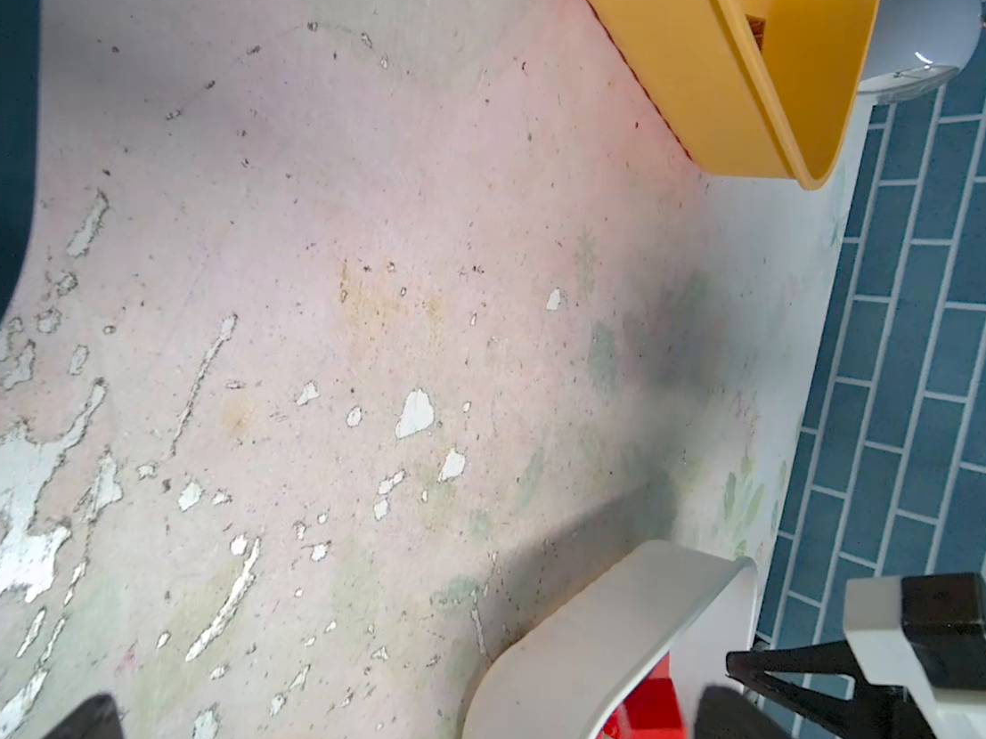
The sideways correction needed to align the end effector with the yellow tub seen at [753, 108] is 0.16 meters to the right.
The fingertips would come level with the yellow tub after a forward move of 0.23 meters.
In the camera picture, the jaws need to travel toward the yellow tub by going up.
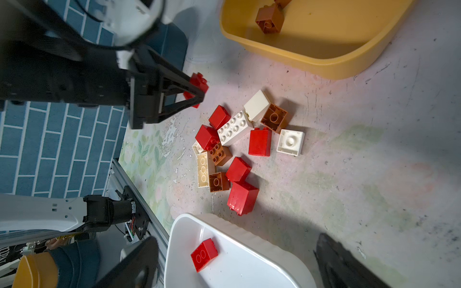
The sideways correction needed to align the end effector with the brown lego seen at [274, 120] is 0.06 meters to the right.
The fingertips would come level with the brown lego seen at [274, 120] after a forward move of 0.18 meters.
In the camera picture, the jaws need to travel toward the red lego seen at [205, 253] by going down.
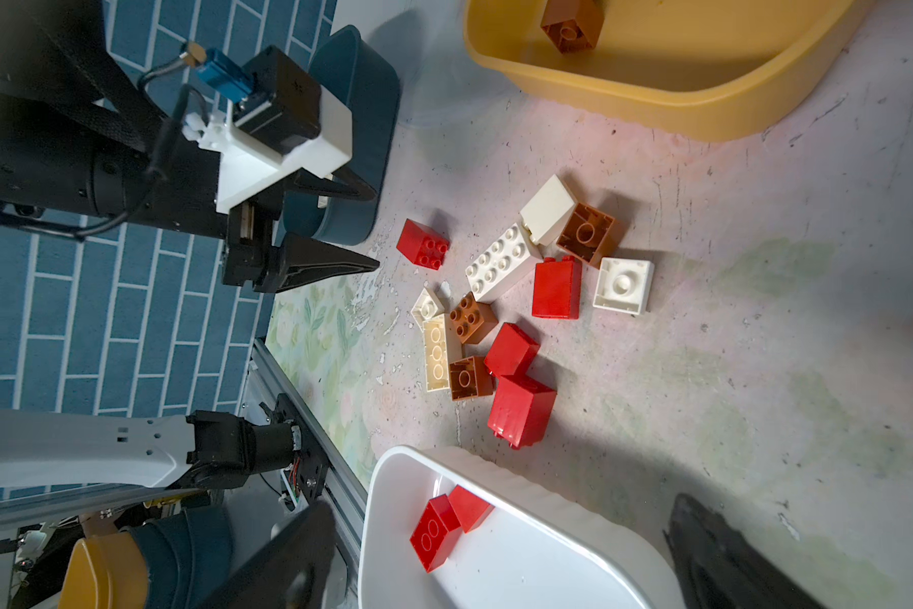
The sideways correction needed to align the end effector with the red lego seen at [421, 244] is 0.07 meters to the left.
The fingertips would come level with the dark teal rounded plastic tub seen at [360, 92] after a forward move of 0.39 meters.
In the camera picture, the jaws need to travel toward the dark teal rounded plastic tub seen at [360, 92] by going up.
